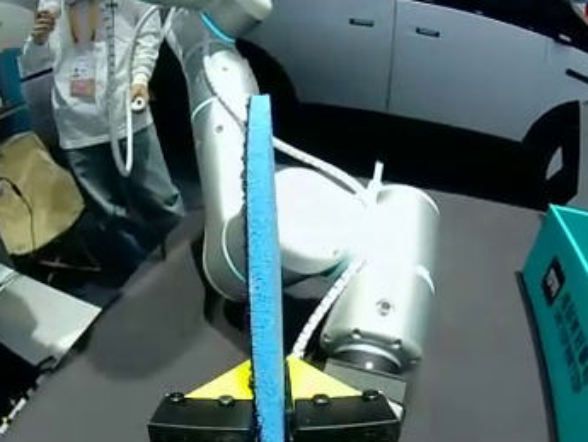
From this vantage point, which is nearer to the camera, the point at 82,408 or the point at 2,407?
the point at 82,408

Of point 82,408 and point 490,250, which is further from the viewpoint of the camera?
point 490,250

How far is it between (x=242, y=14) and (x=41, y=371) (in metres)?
0.765

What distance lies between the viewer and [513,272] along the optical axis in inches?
21.61

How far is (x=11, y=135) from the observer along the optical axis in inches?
59.98

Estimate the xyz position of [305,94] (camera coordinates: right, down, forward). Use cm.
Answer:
(9.0, -88.6, 243.6)

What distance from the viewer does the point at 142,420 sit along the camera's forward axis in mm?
320

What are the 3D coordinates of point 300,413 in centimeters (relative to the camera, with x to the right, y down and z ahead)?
(0.2, 4.9, 8.2)

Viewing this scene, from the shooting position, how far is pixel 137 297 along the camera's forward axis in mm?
479

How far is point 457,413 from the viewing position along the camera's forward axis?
33.7 cm

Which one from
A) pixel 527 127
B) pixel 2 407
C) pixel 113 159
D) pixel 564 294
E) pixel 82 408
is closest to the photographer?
pixel 82 408

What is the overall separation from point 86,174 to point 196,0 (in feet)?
3.582

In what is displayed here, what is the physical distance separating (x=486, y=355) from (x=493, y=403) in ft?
0.245

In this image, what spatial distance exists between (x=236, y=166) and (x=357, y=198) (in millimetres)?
138

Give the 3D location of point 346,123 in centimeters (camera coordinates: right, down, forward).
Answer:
(37.4, -68.3, 246.5)

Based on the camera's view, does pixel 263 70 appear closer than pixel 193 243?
No

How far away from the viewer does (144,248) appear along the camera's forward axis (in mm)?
1500

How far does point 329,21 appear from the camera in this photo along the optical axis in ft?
6.954

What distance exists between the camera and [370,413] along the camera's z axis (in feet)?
0.264

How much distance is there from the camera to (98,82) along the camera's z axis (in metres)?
1.033

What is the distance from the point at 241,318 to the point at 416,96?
218.3 cm

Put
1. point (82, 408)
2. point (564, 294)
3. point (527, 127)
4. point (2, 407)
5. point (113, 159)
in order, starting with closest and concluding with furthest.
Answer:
point (82, 408), point (564, 294), point (2, 407), point (113, 159), point (527, 127)

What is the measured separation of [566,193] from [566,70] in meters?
0.908
